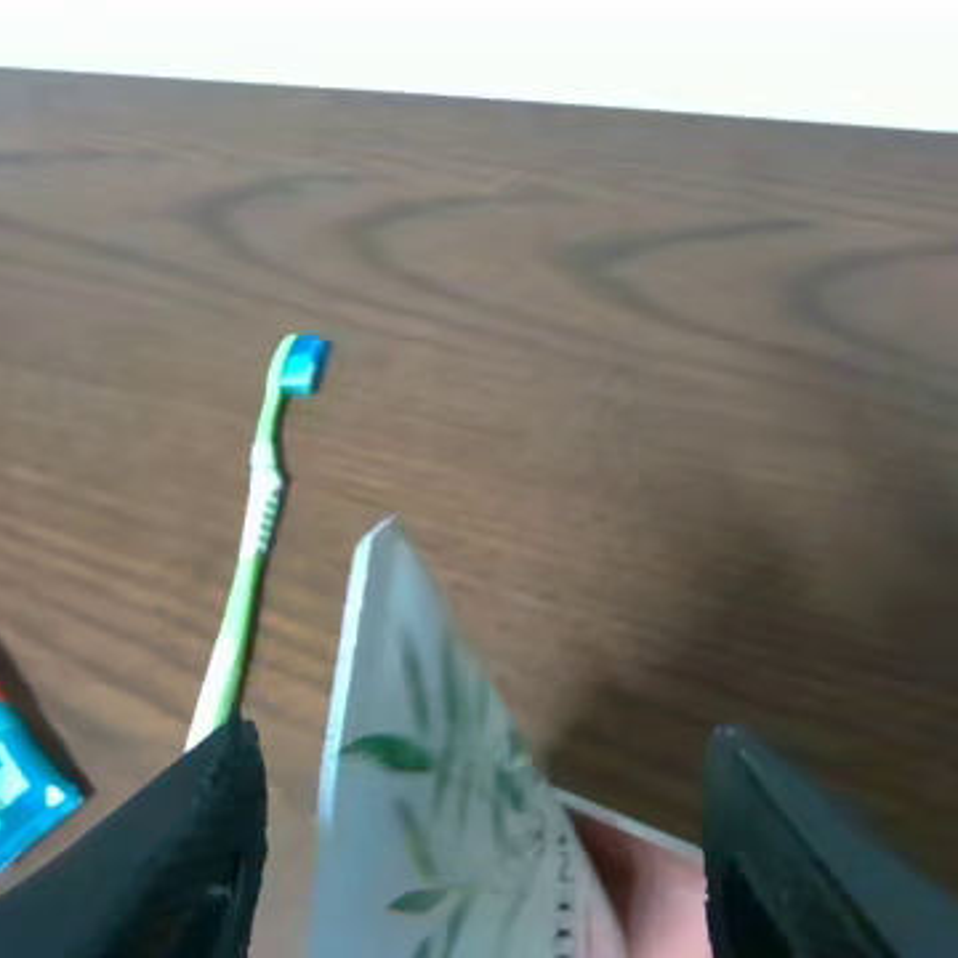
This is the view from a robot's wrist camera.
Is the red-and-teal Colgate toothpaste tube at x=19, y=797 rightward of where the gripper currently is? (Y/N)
N
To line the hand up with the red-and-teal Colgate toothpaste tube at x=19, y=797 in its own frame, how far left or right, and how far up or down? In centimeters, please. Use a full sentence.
Move the gripper 15.4 cm to the left and 14.4 cm down.
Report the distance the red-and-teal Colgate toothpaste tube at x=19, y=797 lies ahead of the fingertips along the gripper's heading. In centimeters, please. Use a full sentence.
The along-axis distance from the fingertips to the red-and-teal Colgate toothpaste tube at x=19, y=797 works out to 14.1 cm.
